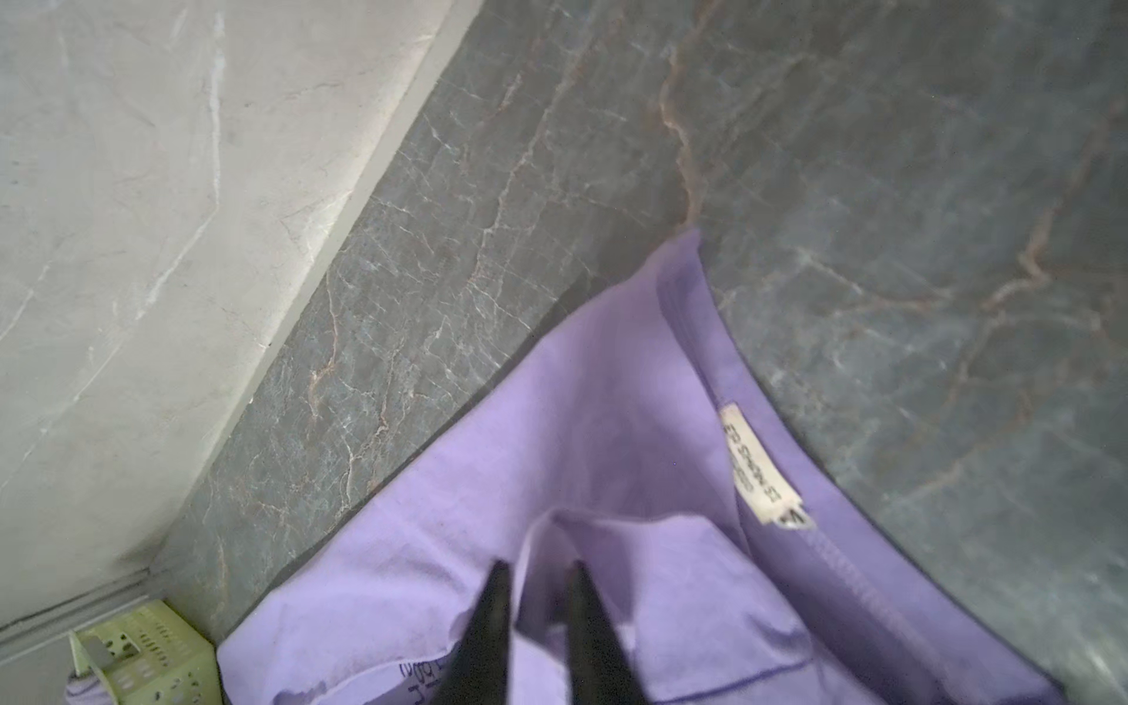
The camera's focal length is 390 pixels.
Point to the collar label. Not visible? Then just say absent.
(753, 465)
